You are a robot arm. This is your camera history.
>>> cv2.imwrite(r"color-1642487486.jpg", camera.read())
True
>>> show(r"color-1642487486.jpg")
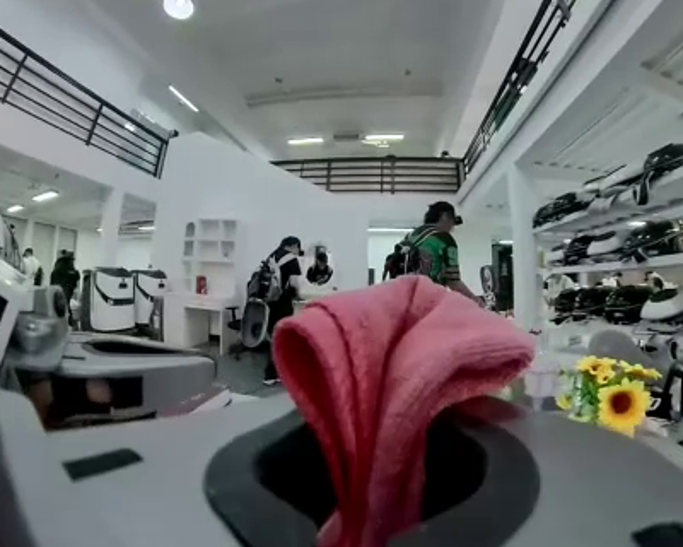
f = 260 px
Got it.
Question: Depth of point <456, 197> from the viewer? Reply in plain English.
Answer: The z-distance from the camera to point <456, 197> is 14.6 feet.

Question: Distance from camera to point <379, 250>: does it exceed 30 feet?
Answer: no

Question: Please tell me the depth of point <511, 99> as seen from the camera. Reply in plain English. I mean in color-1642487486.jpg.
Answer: The scene depth at point <511, 99> is 7.6 feet.

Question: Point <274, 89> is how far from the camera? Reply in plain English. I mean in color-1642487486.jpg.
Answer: Point <274, 89> lies at roughly 16.1 feet from the camera.

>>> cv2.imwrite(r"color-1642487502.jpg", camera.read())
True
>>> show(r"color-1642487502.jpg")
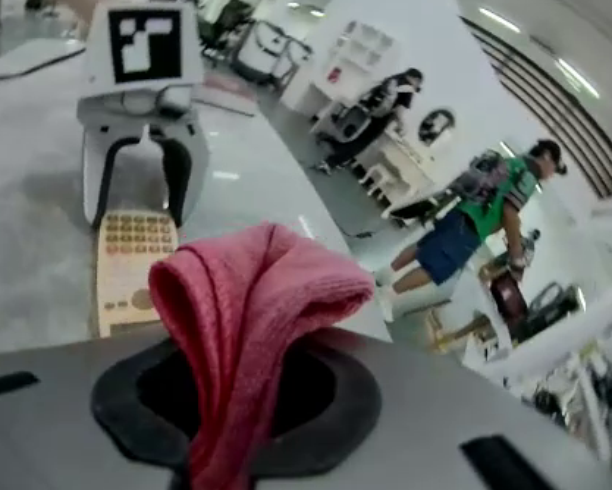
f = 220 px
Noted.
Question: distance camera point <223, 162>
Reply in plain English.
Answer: Point <223, 162> lies at roughly 1.1 feet from the camera.

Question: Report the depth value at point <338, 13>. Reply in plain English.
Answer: The distance between the lens and point <338, 13> is 8.1 feet.

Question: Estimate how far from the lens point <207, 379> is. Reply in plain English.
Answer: Along the camera's viewing axis, point <207, 379> is 0.2 feet out.

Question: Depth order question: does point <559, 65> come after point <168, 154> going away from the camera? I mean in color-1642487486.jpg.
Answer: no

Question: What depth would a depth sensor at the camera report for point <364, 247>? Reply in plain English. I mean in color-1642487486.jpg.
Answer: The scene depth at point <364, 247> is 11.7 feet.

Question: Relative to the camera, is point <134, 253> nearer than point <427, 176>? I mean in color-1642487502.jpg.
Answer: yes

